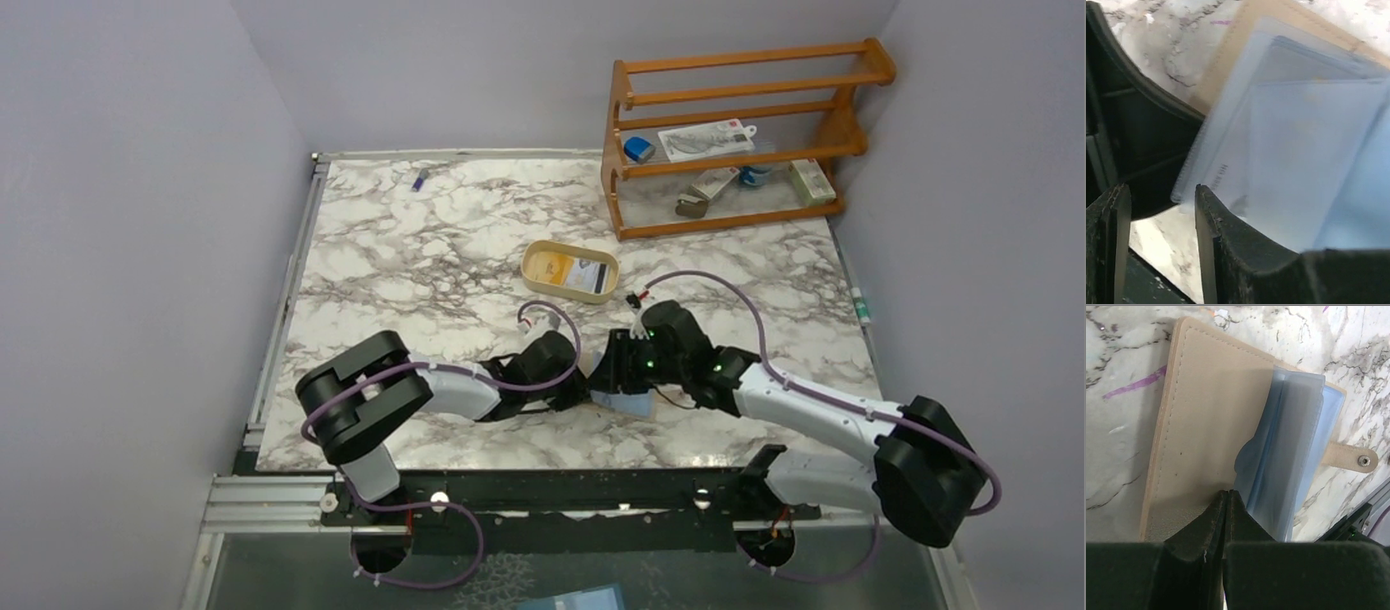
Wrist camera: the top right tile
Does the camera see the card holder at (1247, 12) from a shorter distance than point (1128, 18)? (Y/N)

Y

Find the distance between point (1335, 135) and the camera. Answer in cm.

17.3 cm from the camera.

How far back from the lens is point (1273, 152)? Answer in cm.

Looks like 17.7 cm.

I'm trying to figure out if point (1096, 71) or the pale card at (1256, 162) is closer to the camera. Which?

Going with point (1096, 71).

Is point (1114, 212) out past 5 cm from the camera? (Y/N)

Y

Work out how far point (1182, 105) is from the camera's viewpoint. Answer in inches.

I'd estimate 6.2 in.

